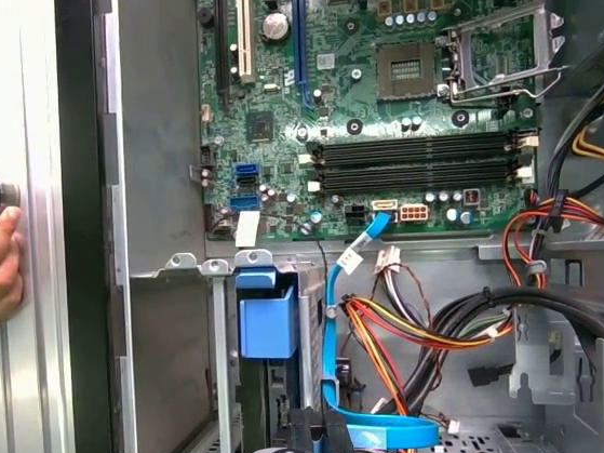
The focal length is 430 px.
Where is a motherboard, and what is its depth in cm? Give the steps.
Position in the image: (348, 109)
Endpoints: (201, 119), (538, 119)
Size in pixels = 538 - 201 = 337 px
Real size ≈ 24.6 cm
Depth = focal length × real size / size in pixels = 430 × 24.6 / 337 = 31.4 cm
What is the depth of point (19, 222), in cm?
39.6
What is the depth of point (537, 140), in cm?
28.0
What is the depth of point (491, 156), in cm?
29.8
